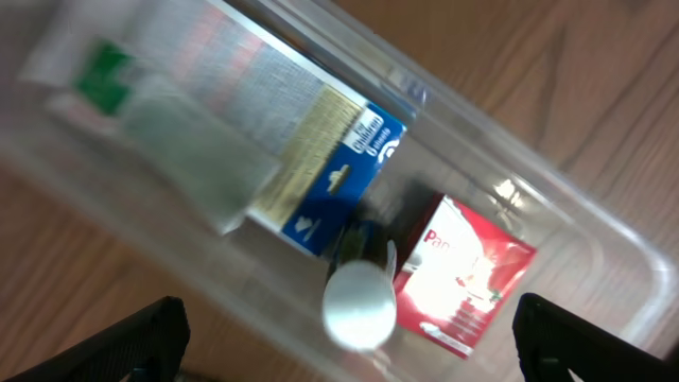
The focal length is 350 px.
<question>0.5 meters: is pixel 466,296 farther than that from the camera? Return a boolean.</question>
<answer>false</answer>
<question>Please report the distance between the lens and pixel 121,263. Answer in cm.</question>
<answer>25.4 centimeters</answer>
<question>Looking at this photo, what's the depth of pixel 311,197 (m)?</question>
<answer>0.215 meters</answer>
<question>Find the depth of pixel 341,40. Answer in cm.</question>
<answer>23.7 centimeters</answer>
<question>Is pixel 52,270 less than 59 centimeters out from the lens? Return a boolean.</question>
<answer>true</answer>
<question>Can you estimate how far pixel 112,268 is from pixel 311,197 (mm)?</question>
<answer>166 millimeters</answer>
